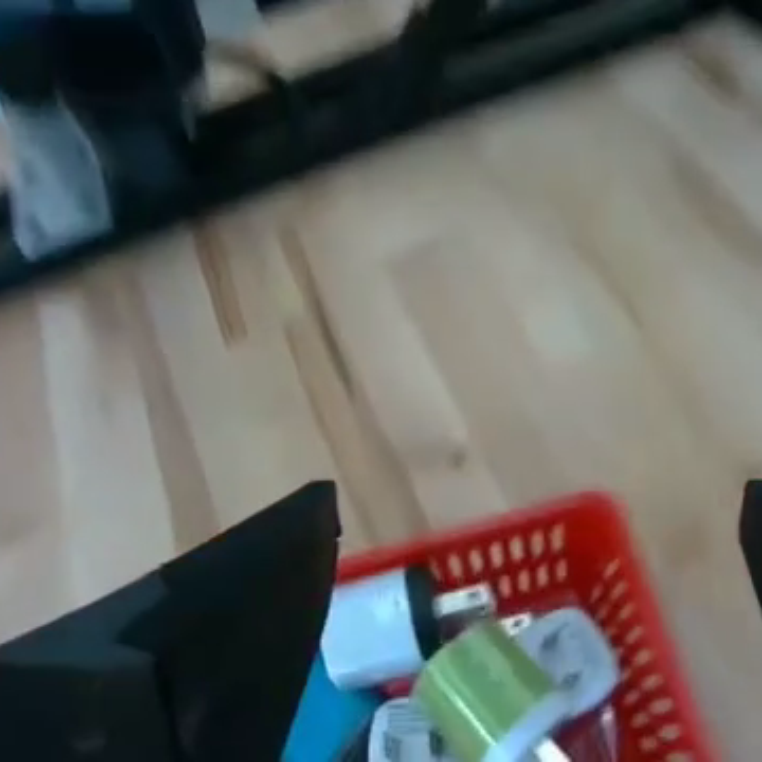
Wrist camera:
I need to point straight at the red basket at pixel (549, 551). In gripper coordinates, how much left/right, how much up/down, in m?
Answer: right by 0.011 m, down by 0.068 m
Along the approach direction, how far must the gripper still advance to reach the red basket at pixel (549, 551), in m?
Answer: 0.091 m
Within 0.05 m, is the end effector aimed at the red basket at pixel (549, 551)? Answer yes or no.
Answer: no
